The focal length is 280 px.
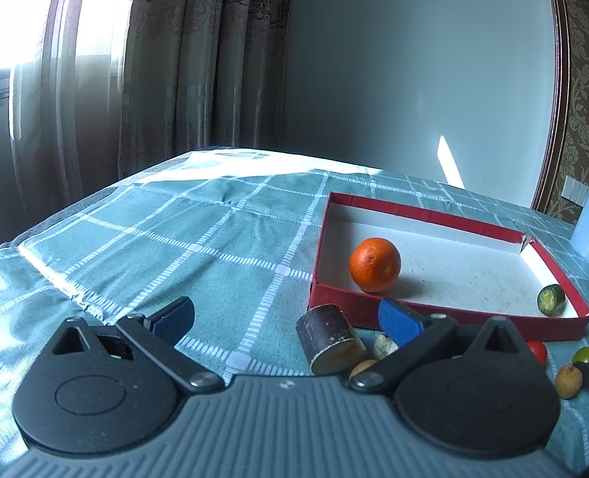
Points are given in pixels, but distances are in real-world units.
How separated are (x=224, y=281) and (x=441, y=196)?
1.561ft

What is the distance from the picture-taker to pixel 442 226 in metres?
0.331

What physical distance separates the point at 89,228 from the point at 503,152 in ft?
4.224

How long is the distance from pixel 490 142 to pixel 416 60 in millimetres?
452

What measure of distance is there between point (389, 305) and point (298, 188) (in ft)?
1.125

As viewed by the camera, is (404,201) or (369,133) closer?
(404,201)

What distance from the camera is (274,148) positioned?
4.343 ft

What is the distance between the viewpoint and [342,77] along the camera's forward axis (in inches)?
42.59

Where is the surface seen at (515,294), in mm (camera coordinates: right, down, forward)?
(253, 65, 242)

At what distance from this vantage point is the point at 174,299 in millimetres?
196

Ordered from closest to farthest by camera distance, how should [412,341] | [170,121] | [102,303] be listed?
[412,341] < [102,303] < [170,121]

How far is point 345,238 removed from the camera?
12.18 inches

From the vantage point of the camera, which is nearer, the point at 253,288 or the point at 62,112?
the point at 253,288

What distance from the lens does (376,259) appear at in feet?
0.698

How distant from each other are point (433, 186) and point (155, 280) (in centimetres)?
59.2

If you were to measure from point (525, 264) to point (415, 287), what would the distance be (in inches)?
8.84

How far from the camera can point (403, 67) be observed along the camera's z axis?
94.4 cm

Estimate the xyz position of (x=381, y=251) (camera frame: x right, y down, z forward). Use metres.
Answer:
(0.069, 0.010, 0.215)

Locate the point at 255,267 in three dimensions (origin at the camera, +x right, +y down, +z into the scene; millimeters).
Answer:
(-34, 26, 247)

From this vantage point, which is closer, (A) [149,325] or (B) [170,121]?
(A) [149,325]

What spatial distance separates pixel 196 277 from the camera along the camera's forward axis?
224 mm

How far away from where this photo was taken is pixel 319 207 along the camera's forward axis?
1.256 feet

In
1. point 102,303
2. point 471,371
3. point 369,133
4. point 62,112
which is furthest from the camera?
point 369,133
